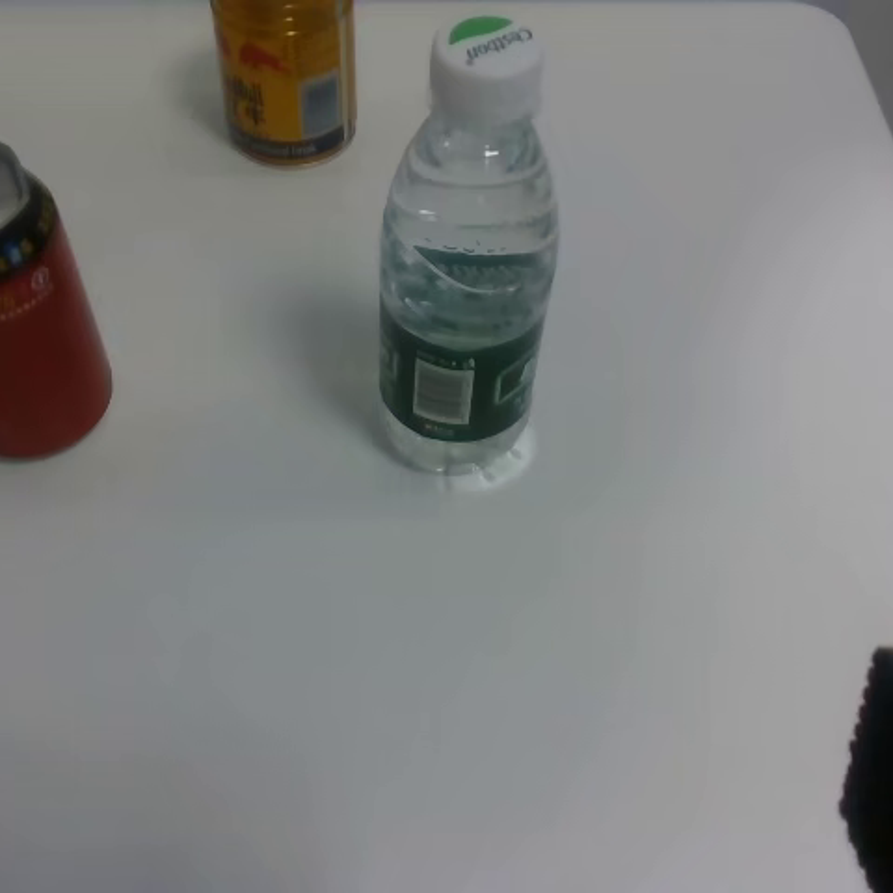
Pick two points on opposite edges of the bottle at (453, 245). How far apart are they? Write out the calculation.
Real span: about 5.6 cm
Edges: (380, 240), (554, 252)
Span in the image = sqrt((554 - 380)^2 + (252 - 240)^2) = 174 px
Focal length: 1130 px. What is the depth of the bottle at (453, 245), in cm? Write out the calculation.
Distance = focal length * real span / span in the image = 1130 * 5.6 / 174 = 36.4 cm
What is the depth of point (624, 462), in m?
0.447
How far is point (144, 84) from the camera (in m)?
0.593
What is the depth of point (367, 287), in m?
0.505
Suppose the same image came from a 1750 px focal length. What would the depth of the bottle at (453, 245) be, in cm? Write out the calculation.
Distance = focal length * real span / span in the image = 1750 * 5.6 / 174 = 56.3 cm
